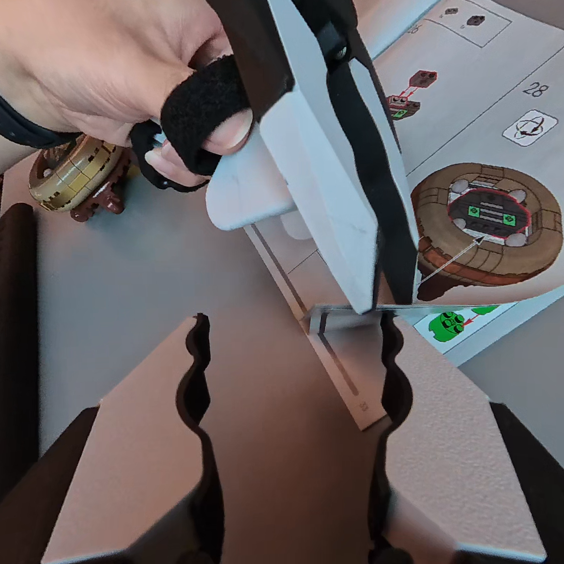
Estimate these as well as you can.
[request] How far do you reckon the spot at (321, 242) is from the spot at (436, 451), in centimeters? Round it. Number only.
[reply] 7
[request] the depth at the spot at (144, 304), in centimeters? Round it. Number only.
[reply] 27
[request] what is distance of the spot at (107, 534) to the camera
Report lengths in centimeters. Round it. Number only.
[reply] 6
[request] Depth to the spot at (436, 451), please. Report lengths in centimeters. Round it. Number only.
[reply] 7
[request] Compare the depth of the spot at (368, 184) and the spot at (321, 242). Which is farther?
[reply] spot at (368, 184)
